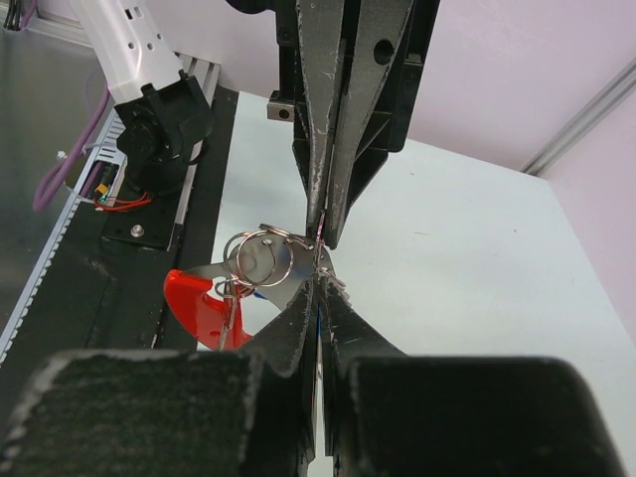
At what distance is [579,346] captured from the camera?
0.591 metres

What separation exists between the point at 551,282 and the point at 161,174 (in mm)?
630

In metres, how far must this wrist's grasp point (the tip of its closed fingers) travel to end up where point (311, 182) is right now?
0.042

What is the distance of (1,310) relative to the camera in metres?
0.355

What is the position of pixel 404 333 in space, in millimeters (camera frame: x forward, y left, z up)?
(496, -105, -118)

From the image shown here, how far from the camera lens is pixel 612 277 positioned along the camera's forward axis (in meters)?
0.687

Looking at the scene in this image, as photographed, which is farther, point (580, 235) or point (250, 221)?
point (580, 235)

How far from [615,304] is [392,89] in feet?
2.336

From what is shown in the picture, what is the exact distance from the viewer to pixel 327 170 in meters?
0.160

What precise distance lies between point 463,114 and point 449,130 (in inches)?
1.71

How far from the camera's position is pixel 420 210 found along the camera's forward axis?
648 mm

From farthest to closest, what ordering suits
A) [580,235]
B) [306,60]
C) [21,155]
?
[580,235] → [21,155] → [306,60]

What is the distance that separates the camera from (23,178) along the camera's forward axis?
439 millimetres

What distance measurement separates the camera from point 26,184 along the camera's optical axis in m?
0.436

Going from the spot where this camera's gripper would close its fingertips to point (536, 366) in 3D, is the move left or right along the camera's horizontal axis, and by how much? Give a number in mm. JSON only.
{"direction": "right", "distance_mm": 20}

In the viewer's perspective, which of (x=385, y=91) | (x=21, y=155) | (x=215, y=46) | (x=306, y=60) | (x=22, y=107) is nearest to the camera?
(x=306, y=60)

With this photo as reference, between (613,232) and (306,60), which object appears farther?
(613,232)

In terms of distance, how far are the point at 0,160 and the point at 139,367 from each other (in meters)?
0.550

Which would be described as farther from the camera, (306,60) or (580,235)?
(580,235)

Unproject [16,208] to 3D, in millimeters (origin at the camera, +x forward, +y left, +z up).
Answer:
(417, 332, 35)

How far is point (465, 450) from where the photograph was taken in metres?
0.030

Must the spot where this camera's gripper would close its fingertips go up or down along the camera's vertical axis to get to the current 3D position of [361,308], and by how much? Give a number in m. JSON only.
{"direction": "down", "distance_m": 0.070}

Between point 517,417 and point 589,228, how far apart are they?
0.872 m

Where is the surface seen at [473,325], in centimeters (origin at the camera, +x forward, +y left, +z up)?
(54.2, -21.2, -11.9)

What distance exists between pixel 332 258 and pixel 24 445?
0.498 meters

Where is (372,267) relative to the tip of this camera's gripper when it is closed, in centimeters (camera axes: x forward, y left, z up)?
(39.1, -7.0, -2.1)

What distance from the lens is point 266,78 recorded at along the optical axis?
0.709 meters
